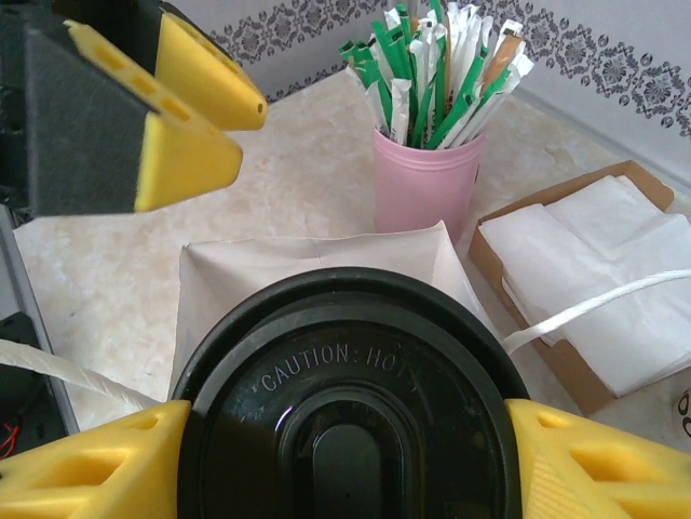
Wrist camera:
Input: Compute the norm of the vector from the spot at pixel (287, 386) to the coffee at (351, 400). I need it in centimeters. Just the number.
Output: 1.4
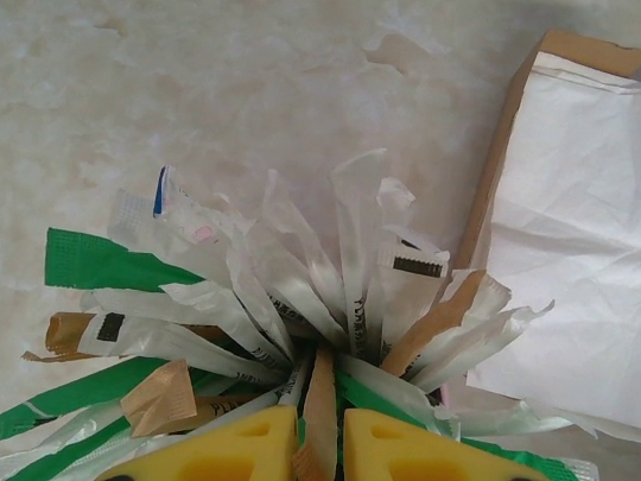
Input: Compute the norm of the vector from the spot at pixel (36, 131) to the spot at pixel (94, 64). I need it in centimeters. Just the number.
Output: 6.7
